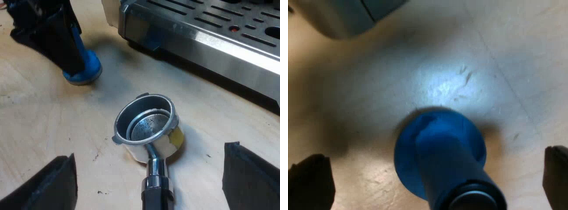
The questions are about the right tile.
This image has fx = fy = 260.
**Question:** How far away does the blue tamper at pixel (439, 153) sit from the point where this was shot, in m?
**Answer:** About 0.117 m.

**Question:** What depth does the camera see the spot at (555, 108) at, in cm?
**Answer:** About 16.1 cm.

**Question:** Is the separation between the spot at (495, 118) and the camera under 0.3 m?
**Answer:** Yes.

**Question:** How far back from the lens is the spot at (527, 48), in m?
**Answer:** About 0.152 m.

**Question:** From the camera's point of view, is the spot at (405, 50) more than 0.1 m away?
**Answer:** Yes.

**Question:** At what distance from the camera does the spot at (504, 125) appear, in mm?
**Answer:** About 158 mm.

